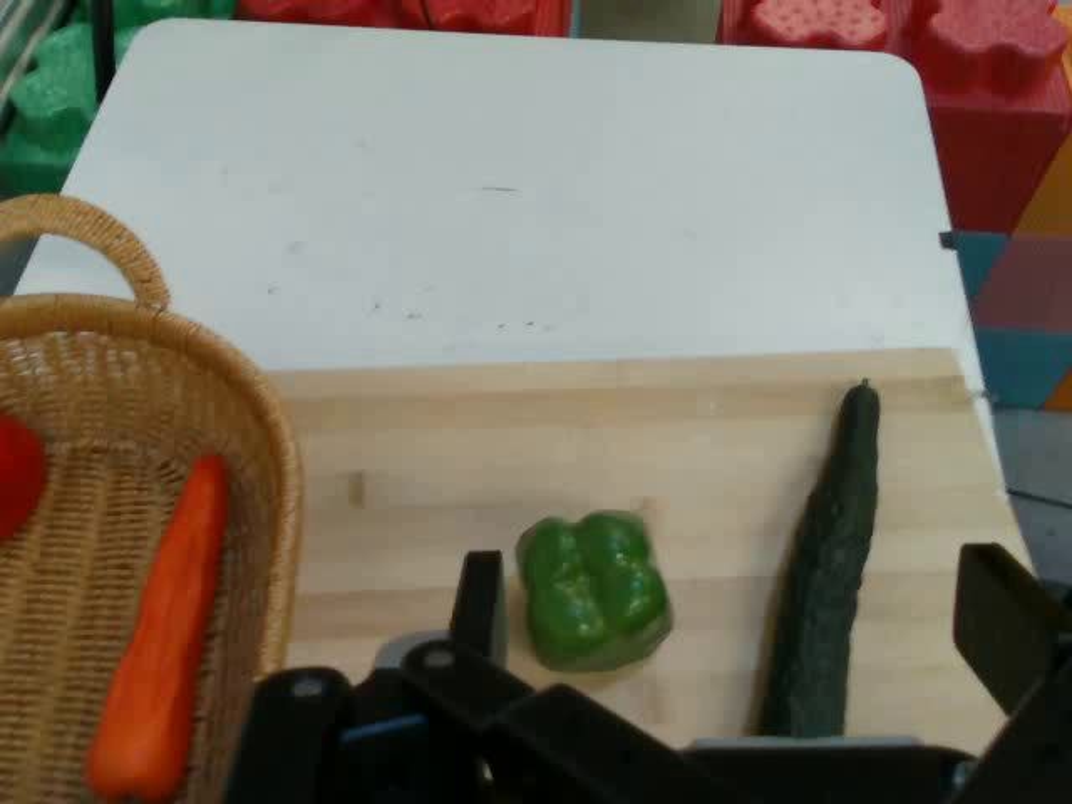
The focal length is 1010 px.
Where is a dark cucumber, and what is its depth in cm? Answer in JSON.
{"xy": [824, 577], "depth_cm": 47.6}
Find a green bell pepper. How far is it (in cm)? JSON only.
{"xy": [590, 590], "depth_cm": 41.5}
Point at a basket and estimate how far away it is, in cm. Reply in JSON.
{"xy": [253, 438], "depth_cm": 48.9}
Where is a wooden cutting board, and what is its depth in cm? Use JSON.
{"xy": [501, 451], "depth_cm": 53.4}
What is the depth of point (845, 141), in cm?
67.8
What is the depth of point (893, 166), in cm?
66.5
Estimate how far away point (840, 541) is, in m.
0.487
